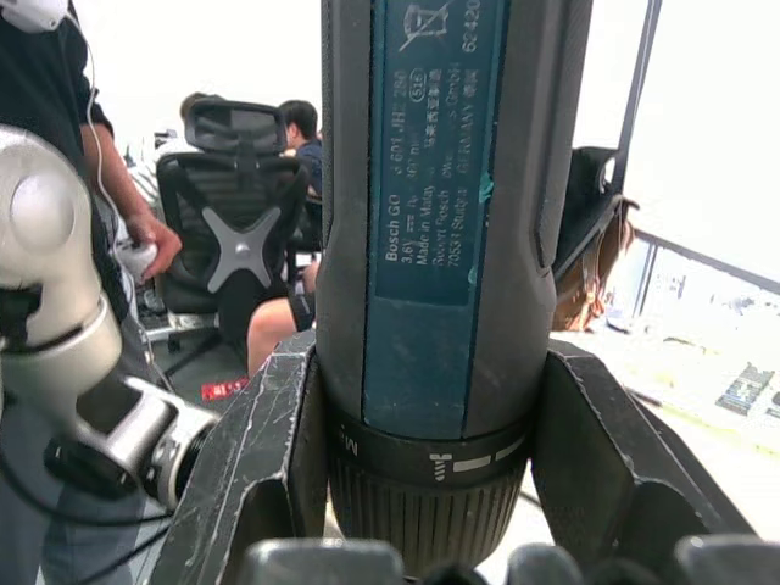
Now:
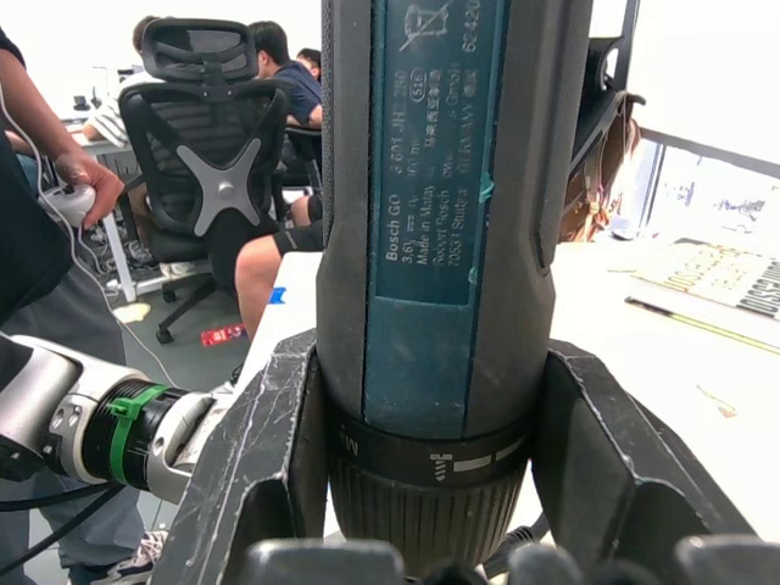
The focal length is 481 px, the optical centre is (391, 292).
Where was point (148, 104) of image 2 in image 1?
[182, 168]
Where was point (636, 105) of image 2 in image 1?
[631, 209]
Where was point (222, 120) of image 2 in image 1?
[249, 188]
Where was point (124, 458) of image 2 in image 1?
hidden
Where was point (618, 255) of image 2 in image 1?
[612, 346]
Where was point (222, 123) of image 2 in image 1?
[249, 191]
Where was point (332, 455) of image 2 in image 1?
on the gripper
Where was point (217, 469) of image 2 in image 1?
on the gripper
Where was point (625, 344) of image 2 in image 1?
hidden
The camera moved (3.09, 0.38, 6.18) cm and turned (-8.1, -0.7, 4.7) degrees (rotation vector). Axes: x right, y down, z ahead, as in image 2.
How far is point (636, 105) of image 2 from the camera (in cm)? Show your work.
Match in image 1: (631, 209)
Lens distortion: small
With the camera's turn undone = (631, 209) rotated by (8.1, 0.7, -4.7) degrees = (637, 115)
Parallax in y = 115 - 105 = 10 px
Pixels from centre = 115 - 292 = -177 px
Depth = (focal length * move down - pixels from centre * move ahead) / parallax = (481 * 0.38 - (-177) * 6.18) / 10 = (182.78 - (-1093.86)) / 10 = 1276.64 / 10 = 127.7 cm
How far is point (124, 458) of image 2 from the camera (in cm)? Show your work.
Match in image 1: hidden, so can't triangulate
Estimated depth: about 23.9 cm
